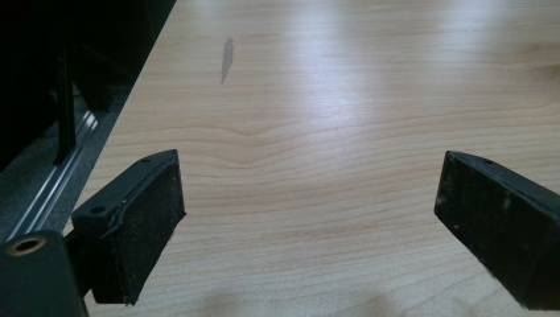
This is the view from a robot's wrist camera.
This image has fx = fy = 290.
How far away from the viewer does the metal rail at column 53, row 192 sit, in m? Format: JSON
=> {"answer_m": 1.079}
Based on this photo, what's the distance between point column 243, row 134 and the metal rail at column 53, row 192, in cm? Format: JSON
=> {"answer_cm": 121.3}
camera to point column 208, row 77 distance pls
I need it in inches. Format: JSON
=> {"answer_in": 10.5}
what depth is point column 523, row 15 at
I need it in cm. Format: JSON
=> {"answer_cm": 36.1}
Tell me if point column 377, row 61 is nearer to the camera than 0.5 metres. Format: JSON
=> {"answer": true}
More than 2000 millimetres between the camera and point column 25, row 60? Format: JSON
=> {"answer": false}
